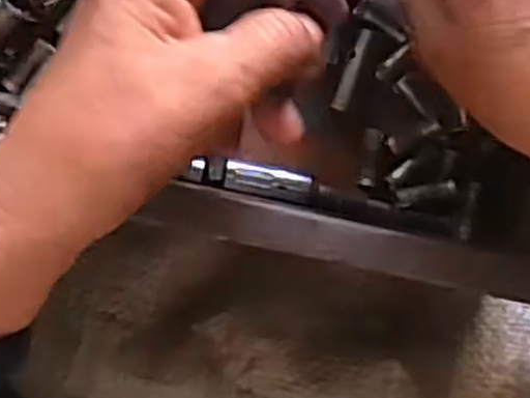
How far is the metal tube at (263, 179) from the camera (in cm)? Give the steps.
Opposite edges: (224, 172), (314, 190)
Physical size: about 3.9 cm
Size in the image = sqrt((314 - 224)^2 + (190 - 172)^2) = 92 px
Focal length: about 820 px
Depth = focal length * physical size / size in the image = 820 * 3.9 / 92 = 34.8 cm
